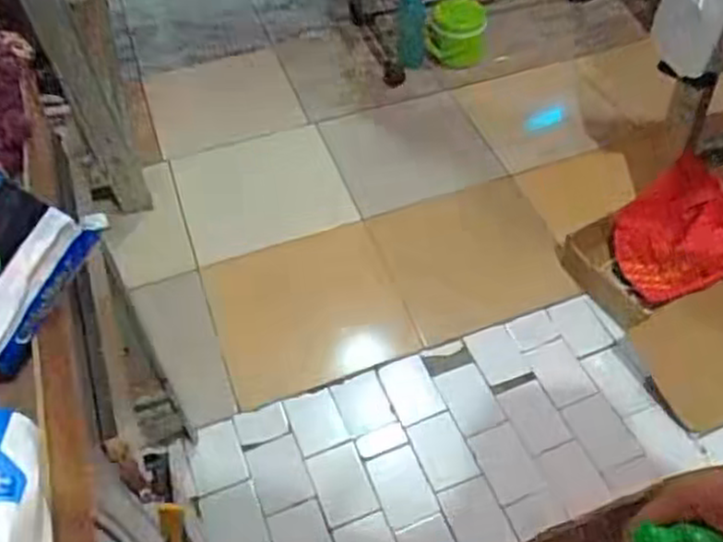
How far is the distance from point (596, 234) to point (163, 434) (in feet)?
3.111

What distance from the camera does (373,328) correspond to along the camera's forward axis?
7.314ft

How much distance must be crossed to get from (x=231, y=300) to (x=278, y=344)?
243 millimetres

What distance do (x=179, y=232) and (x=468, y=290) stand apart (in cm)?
81.8

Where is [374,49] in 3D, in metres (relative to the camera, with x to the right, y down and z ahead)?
(0.039, -0.597, 1.968)

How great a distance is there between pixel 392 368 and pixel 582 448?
1.285ft

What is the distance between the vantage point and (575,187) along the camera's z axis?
185.6 centimetres

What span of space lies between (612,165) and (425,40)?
0.609 m

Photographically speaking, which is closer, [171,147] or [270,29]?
[171,147]

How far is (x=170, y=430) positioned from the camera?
1.342m

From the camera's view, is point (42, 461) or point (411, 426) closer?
point (42, 461)

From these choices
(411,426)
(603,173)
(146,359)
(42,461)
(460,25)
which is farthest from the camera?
(460,25)

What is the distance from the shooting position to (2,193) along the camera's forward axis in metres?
0.541

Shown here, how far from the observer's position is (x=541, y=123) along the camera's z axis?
2192 mm

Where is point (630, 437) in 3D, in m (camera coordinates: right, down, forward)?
(0.502, 0.311, 1.325)

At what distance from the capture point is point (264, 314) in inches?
79.71

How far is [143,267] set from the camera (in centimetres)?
195.7

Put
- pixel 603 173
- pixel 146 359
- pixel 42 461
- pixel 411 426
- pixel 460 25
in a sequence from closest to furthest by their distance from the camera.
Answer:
pixel 42 461 < pixel 146 359 < pixel 411 426 < pixel 603 173 < pixel 460 25

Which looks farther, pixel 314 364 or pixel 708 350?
pixel 314 364

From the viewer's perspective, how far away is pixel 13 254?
532 mm

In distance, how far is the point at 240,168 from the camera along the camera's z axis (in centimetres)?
204.4

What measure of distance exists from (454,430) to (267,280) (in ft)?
2.457

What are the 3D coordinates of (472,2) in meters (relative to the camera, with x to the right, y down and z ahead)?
(0.326, -0.783, 2.103)
